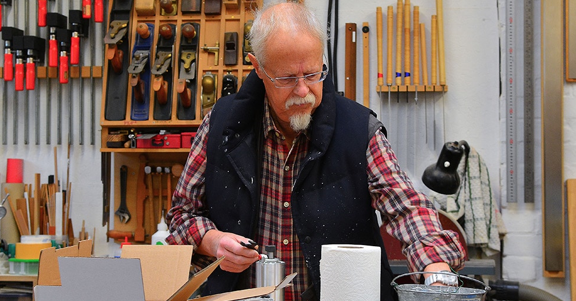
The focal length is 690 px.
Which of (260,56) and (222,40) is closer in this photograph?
(260,56)

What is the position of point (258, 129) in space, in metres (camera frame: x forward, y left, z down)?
(2.21, 0.10, -0.07)

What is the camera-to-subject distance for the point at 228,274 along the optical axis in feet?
6.93

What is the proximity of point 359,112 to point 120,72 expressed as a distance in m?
1.96

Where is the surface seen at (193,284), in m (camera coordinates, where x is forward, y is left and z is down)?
(1.37, 0.19, 0.27)

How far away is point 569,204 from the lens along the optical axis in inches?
146

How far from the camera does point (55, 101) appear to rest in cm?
398

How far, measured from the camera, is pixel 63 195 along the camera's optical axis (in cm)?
387

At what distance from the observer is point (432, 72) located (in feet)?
12.5

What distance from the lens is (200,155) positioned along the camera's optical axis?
2.22m

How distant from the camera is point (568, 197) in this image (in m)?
3.71

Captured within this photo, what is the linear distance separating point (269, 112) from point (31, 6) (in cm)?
245

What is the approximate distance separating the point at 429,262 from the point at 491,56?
2.36 metres

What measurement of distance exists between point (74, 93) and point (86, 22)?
16.5 inches

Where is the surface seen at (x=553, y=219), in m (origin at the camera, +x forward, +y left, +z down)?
(3.72, -1.40, 0.36)

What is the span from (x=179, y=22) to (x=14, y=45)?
94cm

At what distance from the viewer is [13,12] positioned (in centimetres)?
397

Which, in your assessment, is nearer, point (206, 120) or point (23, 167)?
point (206, 120)

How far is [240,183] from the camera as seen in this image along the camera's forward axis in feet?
7.00

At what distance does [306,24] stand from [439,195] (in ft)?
6.28

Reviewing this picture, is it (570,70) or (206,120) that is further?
(570,70)
